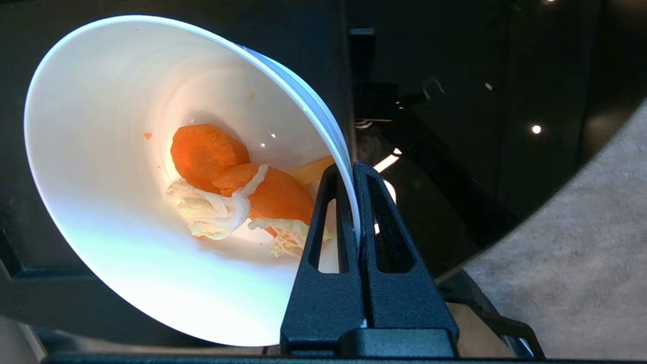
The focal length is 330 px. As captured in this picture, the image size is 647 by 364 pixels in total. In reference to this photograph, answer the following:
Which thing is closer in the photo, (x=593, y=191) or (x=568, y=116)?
(x=568, y=116)

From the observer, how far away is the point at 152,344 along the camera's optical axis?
364 mm

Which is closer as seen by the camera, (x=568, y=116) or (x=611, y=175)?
(x=568, y=116)

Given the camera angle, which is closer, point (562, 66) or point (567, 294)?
point (562, 66)

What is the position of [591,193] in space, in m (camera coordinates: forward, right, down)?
(0.697, 0.572, 0.020)

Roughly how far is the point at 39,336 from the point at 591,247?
102.1 cm

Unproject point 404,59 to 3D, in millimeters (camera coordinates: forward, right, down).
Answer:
(228, 55, -88)

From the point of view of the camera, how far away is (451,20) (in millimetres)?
216

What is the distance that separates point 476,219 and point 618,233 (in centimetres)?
71.3

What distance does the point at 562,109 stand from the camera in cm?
23.0

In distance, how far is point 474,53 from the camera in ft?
0.730

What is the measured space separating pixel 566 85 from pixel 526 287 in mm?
747

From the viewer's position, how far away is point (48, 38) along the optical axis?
0.235 meters

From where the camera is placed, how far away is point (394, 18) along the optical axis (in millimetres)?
219

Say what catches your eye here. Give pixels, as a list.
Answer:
- dish (121, 152)
- scraps (237, 194)

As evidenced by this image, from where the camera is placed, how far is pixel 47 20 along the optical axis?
232 mm

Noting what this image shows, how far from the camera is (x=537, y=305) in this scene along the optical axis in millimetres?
823

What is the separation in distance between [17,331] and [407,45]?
513mm
